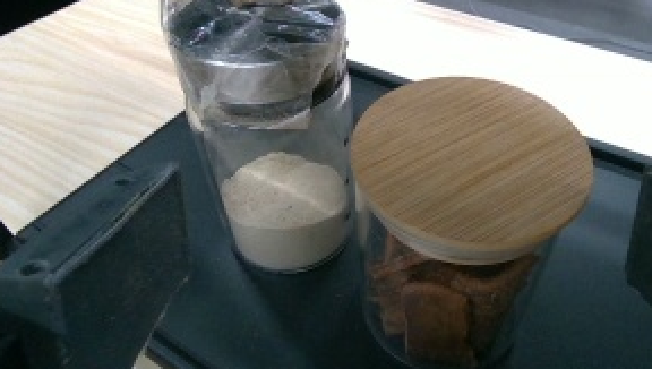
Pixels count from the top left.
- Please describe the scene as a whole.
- Two transparent containers stand side by side on a dark tray, which rests on a light wood-grained surface. The left one holds a beige powder and has clear plastic film wrapped over its top, while the right one holds reddish-brown pieces beneath a round wooden lid. Dark gripper parts are visible at the left and right edges of the view.
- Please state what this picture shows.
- The picture shows two clear containers, one holding a pale powder and the other holding brown pieces, standing on a dark tray with parts of a gripper visible at the edges.
- In three-dimensional space, how far apart are the wooden lid at (469,218) and the spot at (589,354)?
- around 10.5 cm
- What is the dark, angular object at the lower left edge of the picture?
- A gripper finger
